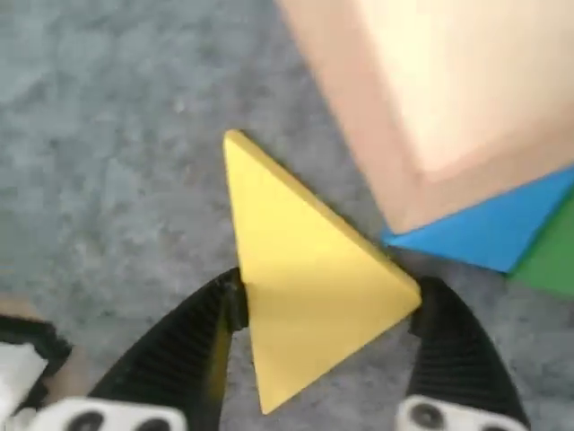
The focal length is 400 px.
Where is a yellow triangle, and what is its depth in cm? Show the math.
Position in the image: (326, 292)
Edge pixels: (241, 273), (380, 252)
Size in the image = sqrt((380 - 241)**2 + (273 - 252)**2) = 141 px
True size ~ 3.8 cm
Depth = focal length * true size / size in the image = 400 * 3.8 / 141 = 10.8 cm
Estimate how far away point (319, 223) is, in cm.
10.0
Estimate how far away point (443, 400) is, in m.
0.078
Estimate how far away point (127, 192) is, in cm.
10.8
